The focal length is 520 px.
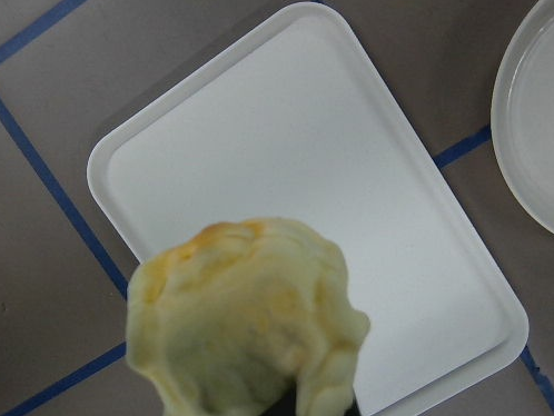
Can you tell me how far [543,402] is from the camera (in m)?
0.39

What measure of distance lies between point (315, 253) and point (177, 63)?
0.808 feet

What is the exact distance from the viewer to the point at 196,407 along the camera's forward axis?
154mm

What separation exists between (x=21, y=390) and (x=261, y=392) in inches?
13.93

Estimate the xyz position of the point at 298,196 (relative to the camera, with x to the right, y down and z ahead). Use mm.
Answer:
(16, -9, 381)

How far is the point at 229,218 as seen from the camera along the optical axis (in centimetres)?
38.7

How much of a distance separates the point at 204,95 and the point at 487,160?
0.683 feet

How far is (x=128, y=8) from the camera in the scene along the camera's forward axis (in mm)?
370

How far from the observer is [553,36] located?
1.142 ft

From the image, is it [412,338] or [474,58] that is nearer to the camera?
[474,58]

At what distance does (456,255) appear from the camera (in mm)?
380

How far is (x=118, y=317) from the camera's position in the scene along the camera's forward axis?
0.41m

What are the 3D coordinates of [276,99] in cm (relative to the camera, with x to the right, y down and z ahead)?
(0.0, -7.7, 37.2)

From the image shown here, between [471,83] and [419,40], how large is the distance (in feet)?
0.15

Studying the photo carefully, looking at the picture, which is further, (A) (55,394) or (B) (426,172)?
(A) (55,394)

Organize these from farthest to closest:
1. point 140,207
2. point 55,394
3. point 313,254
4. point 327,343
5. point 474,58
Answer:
point 55,394
point 140,207
point 474,58
point 313,254
point 327,343

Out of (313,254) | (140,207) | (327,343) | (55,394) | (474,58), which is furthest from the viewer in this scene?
(55,394)

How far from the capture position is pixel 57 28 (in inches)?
14.77

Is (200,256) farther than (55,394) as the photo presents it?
No

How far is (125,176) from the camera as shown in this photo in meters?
0.39

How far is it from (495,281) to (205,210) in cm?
22.1

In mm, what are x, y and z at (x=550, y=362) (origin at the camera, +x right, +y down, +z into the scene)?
(207, 117, 389)

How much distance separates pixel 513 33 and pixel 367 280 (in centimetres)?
20.0
